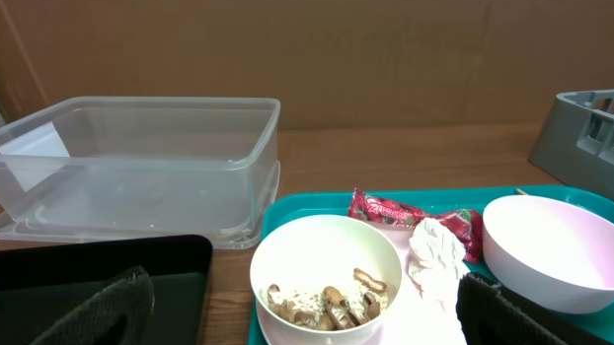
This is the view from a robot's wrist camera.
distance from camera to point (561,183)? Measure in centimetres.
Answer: 44 cm
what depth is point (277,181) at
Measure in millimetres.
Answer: 443 mm
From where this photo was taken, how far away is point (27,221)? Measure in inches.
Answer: 15 in
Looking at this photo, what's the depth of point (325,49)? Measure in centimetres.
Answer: 54 cm
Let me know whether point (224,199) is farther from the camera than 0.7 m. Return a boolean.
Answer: false
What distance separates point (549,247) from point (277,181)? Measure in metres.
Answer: 0.32 m
